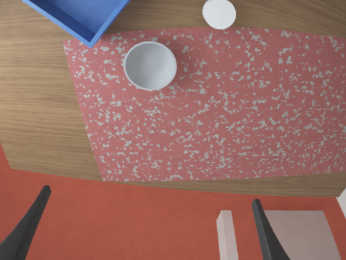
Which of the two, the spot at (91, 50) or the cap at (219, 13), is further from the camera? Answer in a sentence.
Ranking the spot at (91, 50) and the cap at (219, 13) by depth, the farther comes out as the spot at (91, 50).
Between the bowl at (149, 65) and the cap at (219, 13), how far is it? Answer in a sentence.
The distance of the cap at (219, 13) from the bowl at (149, 65) is about 14.6 cm.
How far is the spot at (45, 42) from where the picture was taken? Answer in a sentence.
The scene depth at the spot at (45, 42) is 38.2 cm.
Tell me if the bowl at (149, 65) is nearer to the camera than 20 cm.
No.
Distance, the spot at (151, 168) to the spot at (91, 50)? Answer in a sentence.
The spot at (91, 50) lies at a distance from the spot at (151, 168) of about 29.2 cm.
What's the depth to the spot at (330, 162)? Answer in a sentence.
From where the picture was taken, the spot at (330, 162) is about 54.7 cm away.
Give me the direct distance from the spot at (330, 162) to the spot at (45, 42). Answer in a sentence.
Going straight from the spot at (330, 162) to the spot at (45, 42) covers 69.6 cm.
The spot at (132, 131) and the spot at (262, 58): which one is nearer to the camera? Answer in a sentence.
Measured from the camera, the closer of the spot at (132, 131) and the spot at (262, 58) is the spot at (262, 58).
